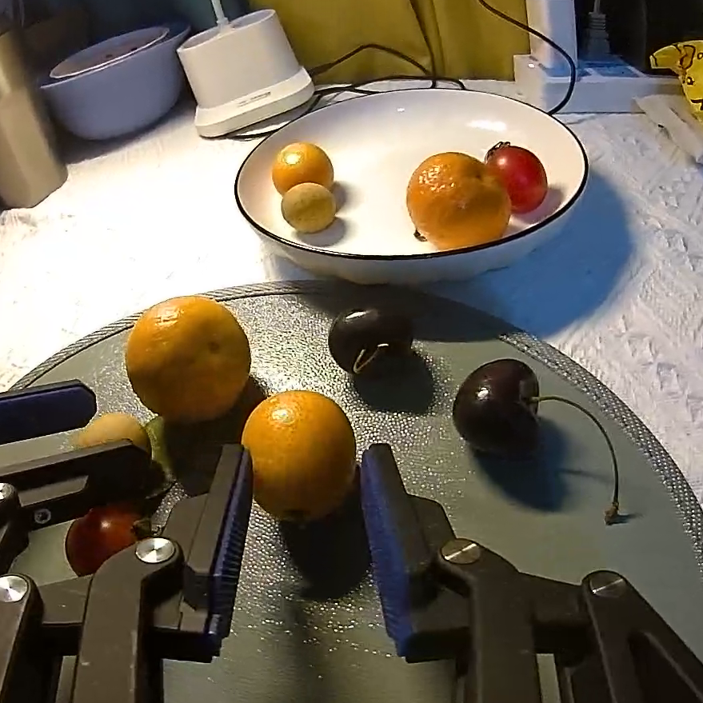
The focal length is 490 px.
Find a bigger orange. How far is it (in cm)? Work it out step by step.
Location: (185, 349)
Edge pixels: (187, 297), (187, 422)
Apparent size = 422 − 297 = 125 px
Physical size ≈ 4.1 cm
Distance from the camera = focal length × physical size / apparent size = 490 × 4.1 / 125 = 16.1 cm
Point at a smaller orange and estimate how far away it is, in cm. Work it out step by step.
Location: (301, 165)
Edge pixels: (271, 171), (330, 162)
Apparent size = √((330 − 271)² + (171 − 162)²) = 60 px
Physical size ≈ 3.1 cm
Distance from the camera = focal length × physical size / apparent size = 490 × 3.1 / 60 = 25.3 cm
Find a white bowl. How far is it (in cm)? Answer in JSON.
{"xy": [376, 139], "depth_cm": 28.8}
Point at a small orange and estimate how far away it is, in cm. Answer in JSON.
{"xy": [456, 197], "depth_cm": 17.9}
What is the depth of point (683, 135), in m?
0.221
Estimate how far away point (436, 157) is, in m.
0.191
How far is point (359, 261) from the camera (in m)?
0.179
